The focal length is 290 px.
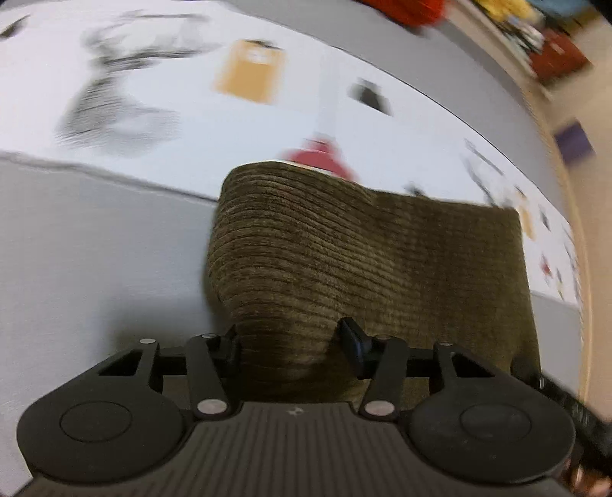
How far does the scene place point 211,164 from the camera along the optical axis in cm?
23.8

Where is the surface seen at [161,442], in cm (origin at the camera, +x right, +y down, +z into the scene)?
(-2.8, 3.9, 4.5)

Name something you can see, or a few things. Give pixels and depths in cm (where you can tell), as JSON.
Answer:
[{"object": "grey bed", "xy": [96, 249], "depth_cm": 18.3}, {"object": "folded brown corduroy pants", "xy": [367, 249]}]

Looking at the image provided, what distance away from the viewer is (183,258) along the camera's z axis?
210 millimetres

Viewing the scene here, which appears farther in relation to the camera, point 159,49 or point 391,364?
point 159,49

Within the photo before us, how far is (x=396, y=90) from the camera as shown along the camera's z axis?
38.5 centimetres

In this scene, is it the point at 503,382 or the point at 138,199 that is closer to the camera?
the point at 503,382

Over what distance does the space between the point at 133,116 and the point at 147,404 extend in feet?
0.869

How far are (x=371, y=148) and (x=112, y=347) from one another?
33.6cm

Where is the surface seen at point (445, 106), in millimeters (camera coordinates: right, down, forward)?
(287, -289, 444)

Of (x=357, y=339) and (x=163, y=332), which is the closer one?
(x=357, y=339)

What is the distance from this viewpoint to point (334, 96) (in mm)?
322

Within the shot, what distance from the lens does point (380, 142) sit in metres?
0.331

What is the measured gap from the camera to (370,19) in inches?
17.89

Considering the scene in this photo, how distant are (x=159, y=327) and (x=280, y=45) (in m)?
0.375

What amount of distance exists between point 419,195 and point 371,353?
0.289 metres

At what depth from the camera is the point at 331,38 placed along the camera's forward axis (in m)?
0.368

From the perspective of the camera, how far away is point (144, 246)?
0.200 meters
